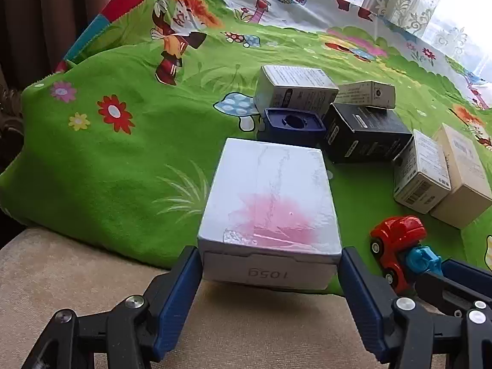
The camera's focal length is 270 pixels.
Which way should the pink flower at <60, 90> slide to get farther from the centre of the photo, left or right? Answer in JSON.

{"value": "left"}

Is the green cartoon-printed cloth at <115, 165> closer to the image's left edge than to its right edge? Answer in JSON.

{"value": "yes"}

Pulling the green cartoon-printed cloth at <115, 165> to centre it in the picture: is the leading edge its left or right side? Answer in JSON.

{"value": "right"}

